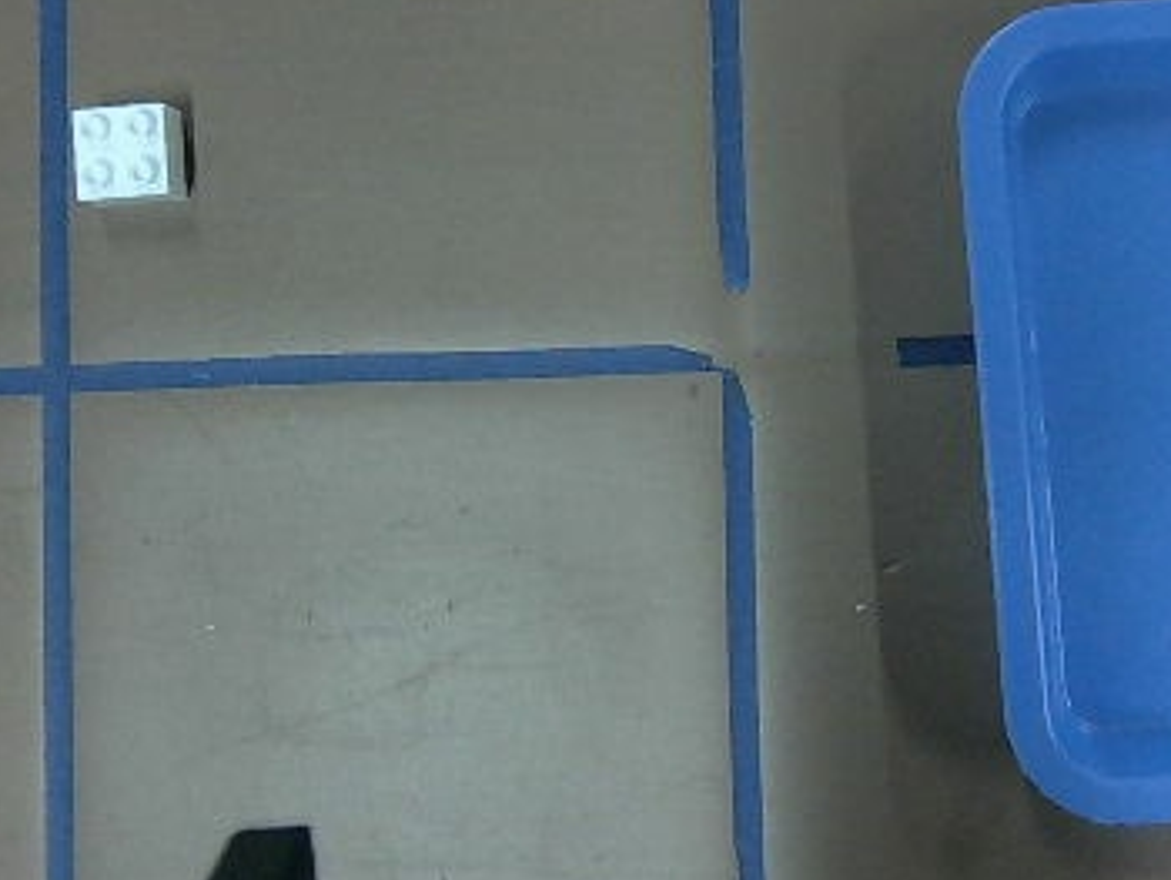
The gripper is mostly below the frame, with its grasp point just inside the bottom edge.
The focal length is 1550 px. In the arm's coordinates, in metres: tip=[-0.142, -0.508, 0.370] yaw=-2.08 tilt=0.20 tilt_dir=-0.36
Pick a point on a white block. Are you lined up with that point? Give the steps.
White block: pixel (128, 145)
Where the gripper would land: (760, 544)
Error right in the picture ~ -0.218 m
Error up in the picture ~ 0.143 m
Picture right, in the arm's axes = (cos(yaw), sin(yaw)) = (cos(-2.08), sin(-2.08)) = (-0.487, -0.873)
Picture up, in the arm's axes = (-sin(yaw), cos(yaw)) = (0.873, -0.487)
Move = error right * picture right + error up * picture up = -0.218 * (-0.487, -0.873) + 0.143 * (0.873, -0.487) = (0.231, 0.121) m
New position = tip + move = (-0.142, -0.508) + (0.231, 0.121) = (0.089, -0.387) m
Distance to move = sqrt(0.231**2 + 0.121**2) = 0.261 m
Lined up (within 0.02 m)? 0.261 >= 0.02, so no
